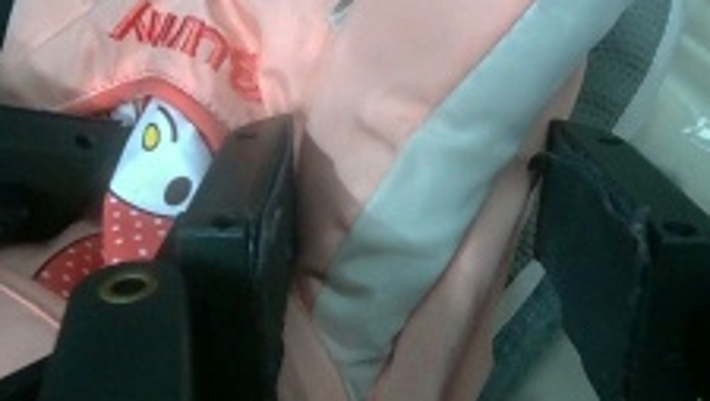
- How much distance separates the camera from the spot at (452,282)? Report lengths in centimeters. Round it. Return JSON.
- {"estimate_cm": 9}
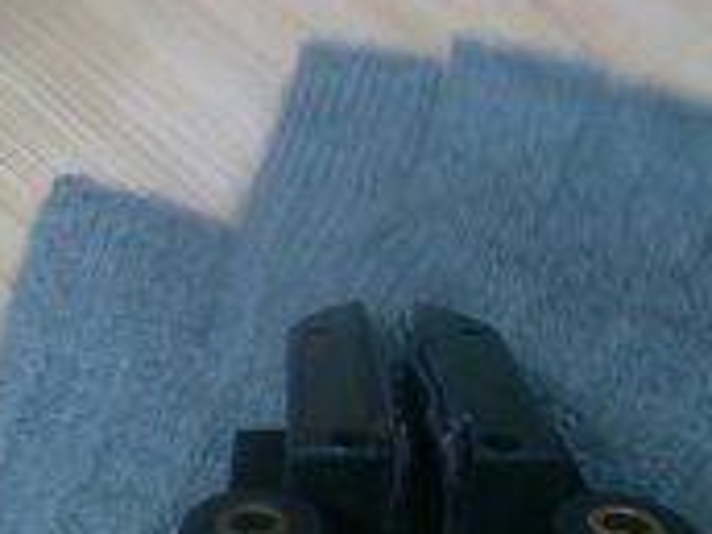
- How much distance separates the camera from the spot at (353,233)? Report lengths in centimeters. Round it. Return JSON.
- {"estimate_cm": 11}
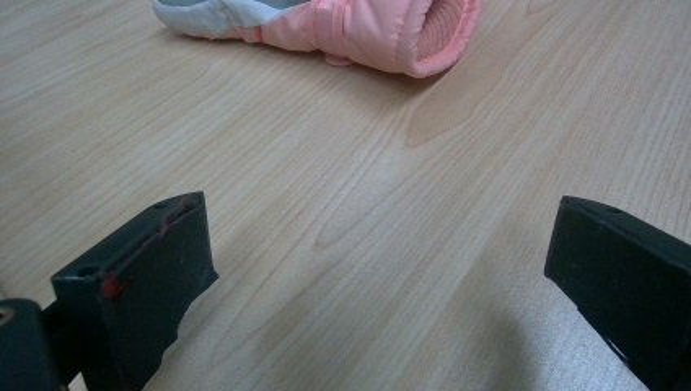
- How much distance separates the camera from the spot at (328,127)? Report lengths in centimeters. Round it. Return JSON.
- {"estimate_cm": 16}
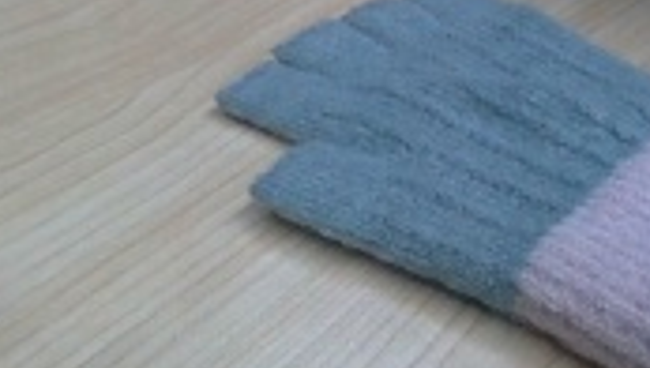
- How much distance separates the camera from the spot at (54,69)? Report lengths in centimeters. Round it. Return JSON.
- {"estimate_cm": 25}
